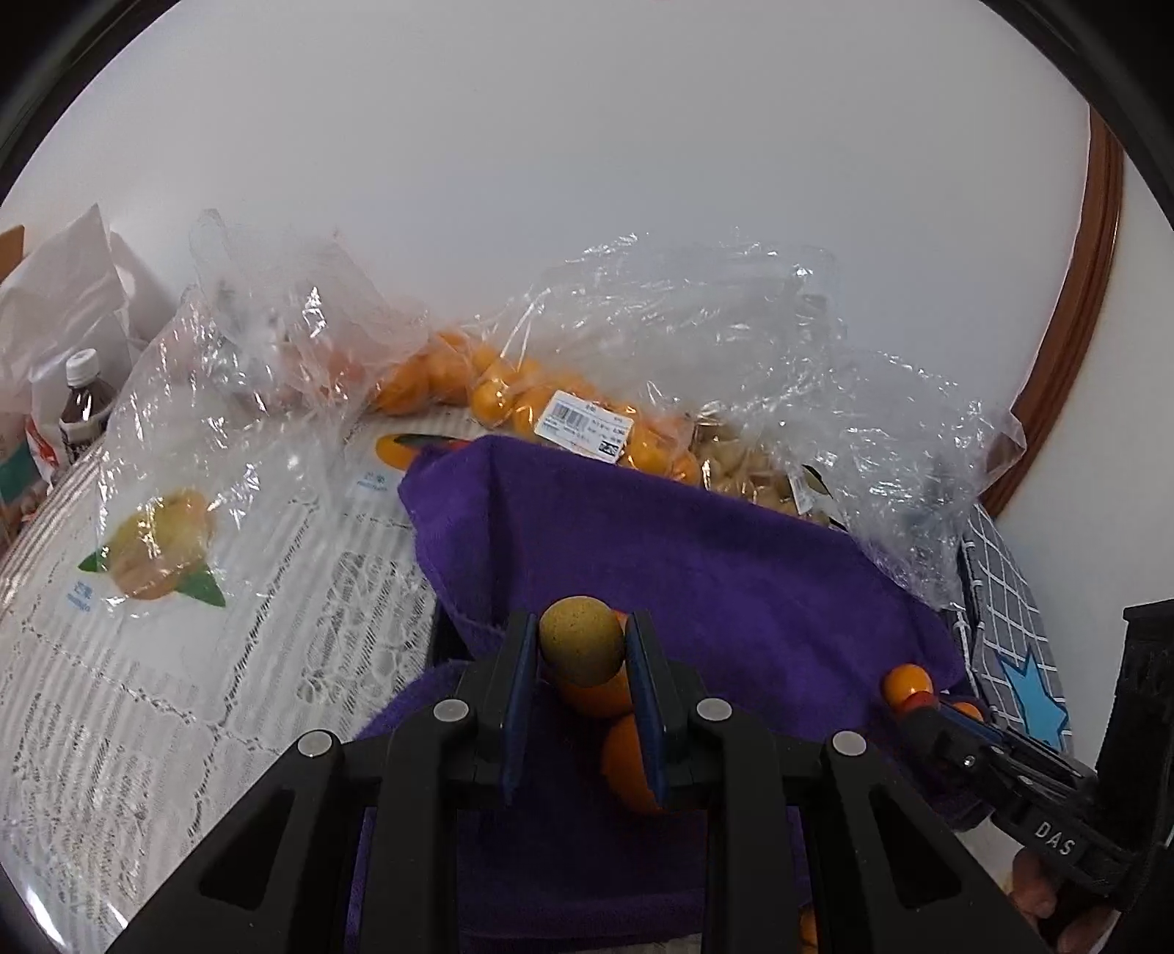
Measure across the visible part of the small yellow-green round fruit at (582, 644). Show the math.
Physical size ~ 2.5 cm
Edge pixels: (569, 597), (594, 685)
Size in pixels = sqrt((594 - 569)**2 + (685 - 597)**2) = 91 px
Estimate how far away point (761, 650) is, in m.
0.22
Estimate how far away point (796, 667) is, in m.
0.21
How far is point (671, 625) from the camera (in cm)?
21.2
